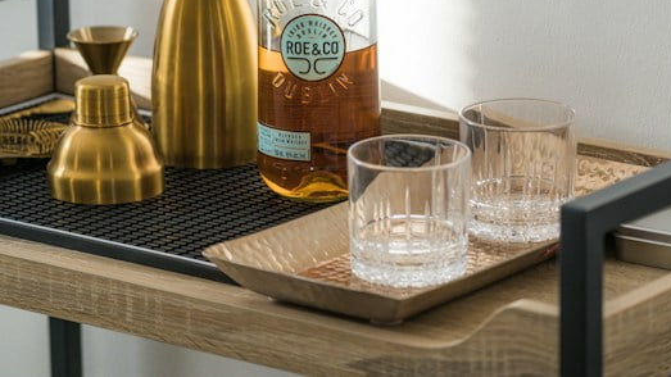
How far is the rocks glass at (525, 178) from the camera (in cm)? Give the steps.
Edge pixels: (517, 98), (517, 242)
True size: about 10.3 cm
Size in the image = 242 - 98 = 144 px
Focal length: about 2510 px
Distance from the camera = focal length * true size / size in the image = 2510 * 10.3 / 144 = 179.5 cm
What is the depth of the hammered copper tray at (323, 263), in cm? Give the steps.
Edge pixels: (205, 256), (556, 241)
True size: about 24.5 cm
Size in the image = sqrt((556 - 205)^2 + (256 - 241)^2) = 351 px
Distance from the camera = focal length * true size / size in the image = 2510 * 24.5 / 351 = 175.2 cm
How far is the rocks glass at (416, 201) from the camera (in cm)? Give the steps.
Edge pixels: (409, 134), (409, 288)
True size: about 10.6 cm
Size in the image = 288 - 134 = 154 px
Distance from the camera = focal length * true size / size in the image = 2510 * 10.6 / 154 = 172.8 cm
